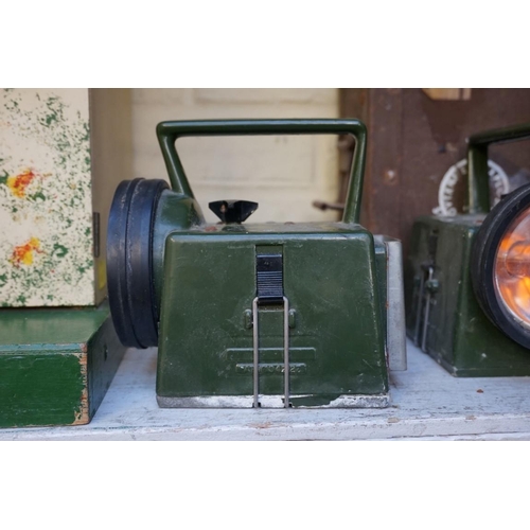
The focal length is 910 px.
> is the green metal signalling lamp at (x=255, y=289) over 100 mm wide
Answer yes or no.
Yes
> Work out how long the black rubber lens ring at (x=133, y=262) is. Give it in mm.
~122 mm
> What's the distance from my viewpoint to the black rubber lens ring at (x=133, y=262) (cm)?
~66.3 cm
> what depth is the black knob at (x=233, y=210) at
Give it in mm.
~717 mm
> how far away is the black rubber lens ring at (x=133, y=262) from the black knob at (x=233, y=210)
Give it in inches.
~3.9 in
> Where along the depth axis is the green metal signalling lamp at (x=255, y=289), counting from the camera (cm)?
~64.7 cm
